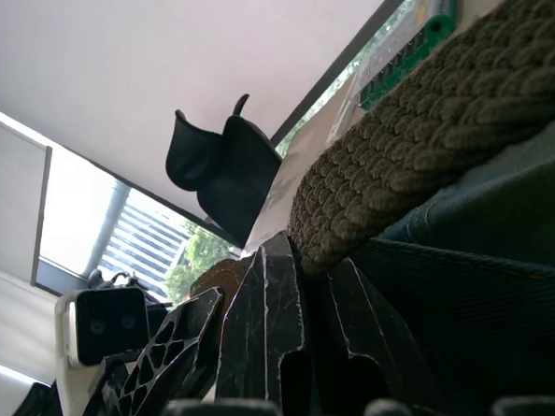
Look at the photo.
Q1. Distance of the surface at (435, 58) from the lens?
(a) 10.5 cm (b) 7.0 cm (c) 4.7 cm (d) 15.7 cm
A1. b

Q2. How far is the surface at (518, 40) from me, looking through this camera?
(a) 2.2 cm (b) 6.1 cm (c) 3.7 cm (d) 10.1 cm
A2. b

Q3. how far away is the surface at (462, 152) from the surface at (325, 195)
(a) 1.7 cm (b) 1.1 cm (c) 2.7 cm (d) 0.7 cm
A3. c

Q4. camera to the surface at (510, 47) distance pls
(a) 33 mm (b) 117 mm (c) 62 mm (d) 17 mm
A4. c

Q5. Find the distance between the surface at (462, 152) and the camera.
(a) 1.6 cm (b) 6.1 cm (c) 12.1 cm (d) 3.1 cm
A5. b

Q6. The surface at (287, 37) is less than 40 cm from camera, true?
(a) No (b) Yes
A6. a

